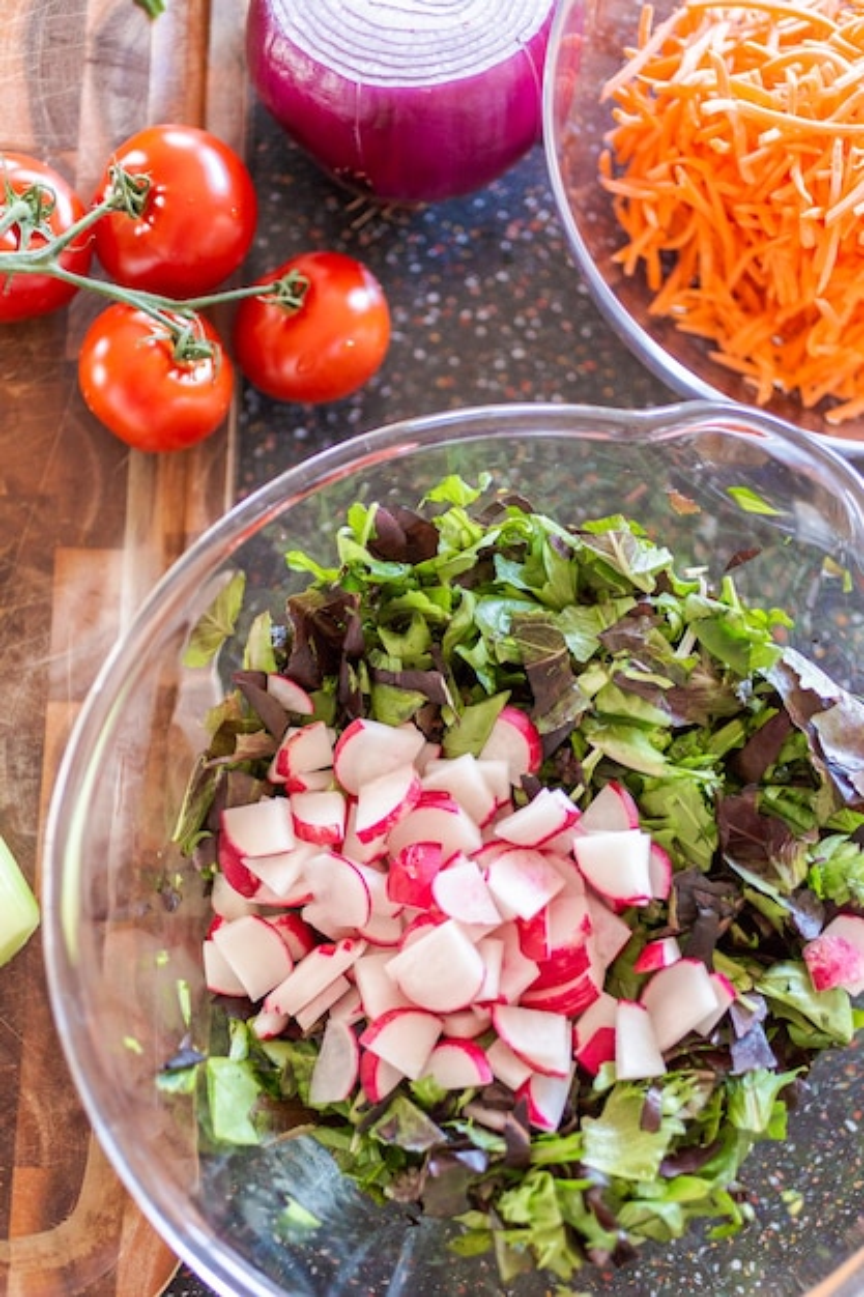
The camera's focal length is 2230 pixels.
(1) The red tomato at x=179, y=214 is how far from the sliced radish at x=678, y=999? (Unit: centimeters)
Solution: 24.7 centimeters.
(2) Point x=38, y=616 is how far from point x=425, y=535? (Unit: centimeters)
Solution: 12.3 centimeters.
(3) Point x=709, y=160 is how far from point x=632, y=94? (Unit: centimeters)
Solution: 3.2 centimeters.
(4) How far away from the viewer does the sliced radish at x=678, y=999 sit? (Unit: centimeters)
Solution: 50.9 centimeters.
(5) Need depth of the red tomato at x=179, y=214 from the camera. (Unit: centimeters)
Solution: 59.3 centimeters.
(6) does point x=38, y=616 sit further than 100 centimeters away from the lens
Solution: Nope.
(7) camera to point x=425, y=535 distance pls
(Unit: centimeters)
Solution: 54.0 centimeters.
